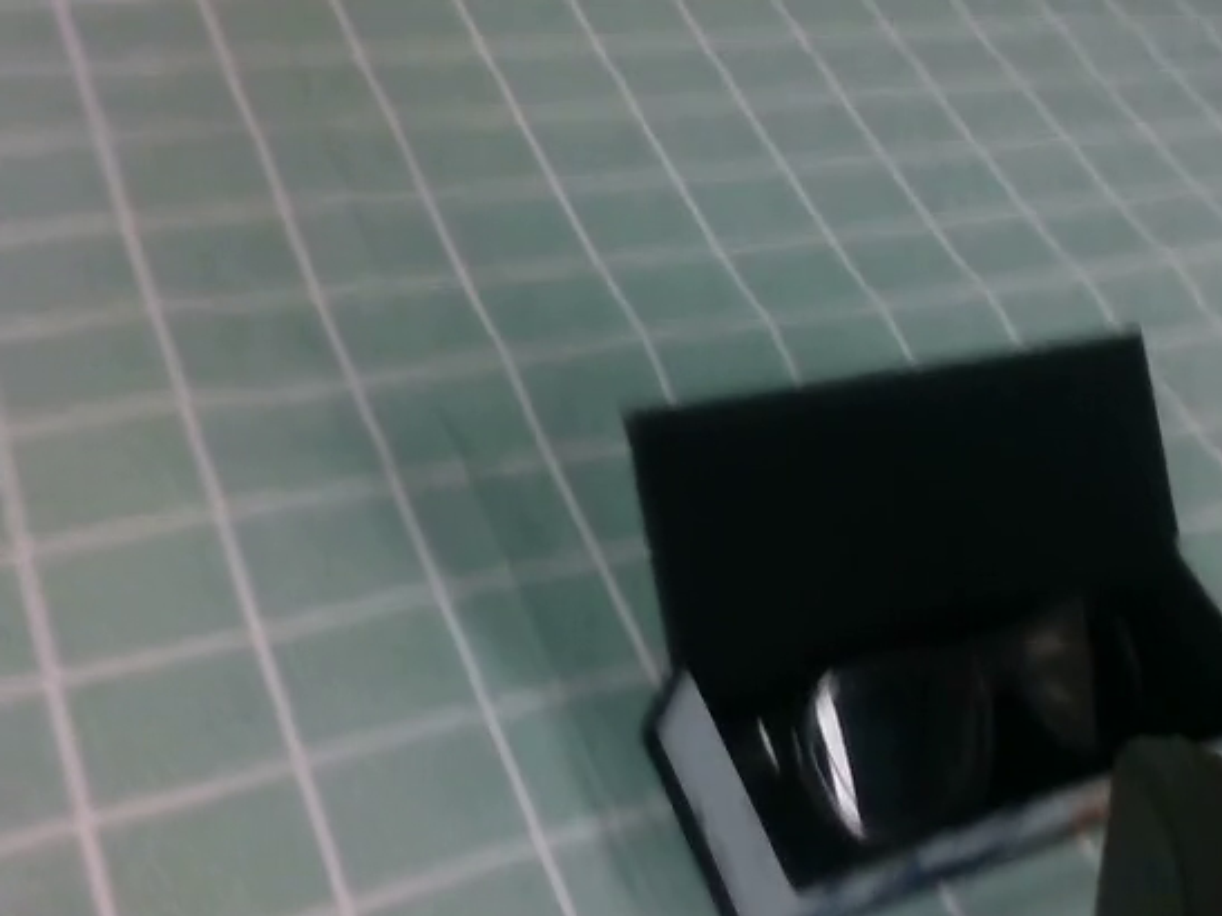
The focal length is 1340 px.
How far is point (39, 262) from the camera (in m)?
0.376
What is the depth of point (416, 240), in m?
0.412
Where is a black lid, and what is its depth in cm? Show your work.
Location: (820, 519)
Endpoints: (883, 373), (928, 619)
Apparent span = √((928 − 883)² + (619 − 373)²) = 250 px
Real span ≈ 6.6 cm
Distance = focal length × real span ÷ apparent span = 1340 × 6.6 ÷ 250 = 35.4 cm
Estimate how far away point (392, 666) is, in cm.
32.1
